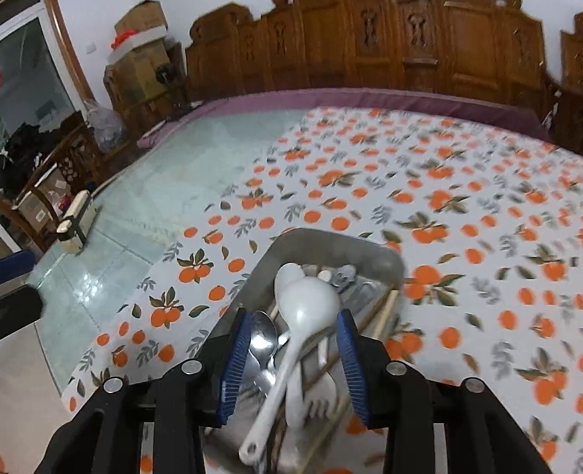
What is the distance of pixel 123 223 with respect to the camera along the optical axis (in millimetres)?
483

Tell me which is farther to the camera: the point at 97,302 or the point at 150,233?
the point at 150,233

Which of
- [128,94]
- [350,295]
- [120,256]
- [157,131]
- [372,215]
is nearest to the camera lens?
[350,295]

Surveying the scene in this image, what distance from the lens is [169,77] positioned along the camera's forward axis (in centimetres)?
137.0

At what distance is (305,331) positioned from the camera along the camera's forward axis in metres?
0.204

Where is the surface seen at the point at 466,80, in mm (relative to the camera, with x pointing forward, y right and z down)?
(802, 722, -666)

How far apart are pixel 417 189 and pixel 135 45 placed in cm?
193.8

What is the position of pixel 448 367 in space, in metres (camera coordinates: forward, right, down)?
(0.175, 0.131, 0.107)

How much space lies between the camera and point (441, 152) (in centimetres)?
39.0

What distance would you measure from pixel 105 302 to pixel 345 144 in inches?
19.11

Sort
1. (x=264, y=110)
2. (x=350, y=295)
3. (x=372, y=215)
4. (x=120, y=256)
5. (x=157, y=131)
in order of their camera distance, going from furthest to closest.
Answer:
(x=157, y=131) → (x=264, y=110) → (x=120, y=256) → (x=372, y=215) → (x=350, y=295)

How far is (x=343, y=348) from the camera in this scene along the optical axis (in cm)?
9.8

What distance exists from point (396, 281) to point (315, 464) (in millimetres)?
167

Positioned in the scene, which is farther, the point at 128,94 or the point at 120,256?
the point at 128,94

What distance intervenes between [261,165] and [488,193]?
14.92 inches

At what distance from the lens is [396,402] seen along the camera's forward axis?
0.060m

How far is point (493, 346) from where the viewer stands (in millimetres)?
172

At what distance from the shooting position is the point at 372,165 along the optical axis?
0.399 meters

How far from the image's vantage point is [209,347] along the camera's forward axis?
0.291 feet

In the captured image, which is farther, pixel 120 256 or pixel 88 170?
pixel 88 170

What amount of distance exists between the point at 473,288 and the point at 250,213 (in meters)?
0.301

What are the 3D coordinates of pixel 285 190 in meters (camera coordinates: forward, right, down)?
(0.400, -0.009, -0.069)

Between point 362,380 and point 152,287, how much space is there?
32.8 cm
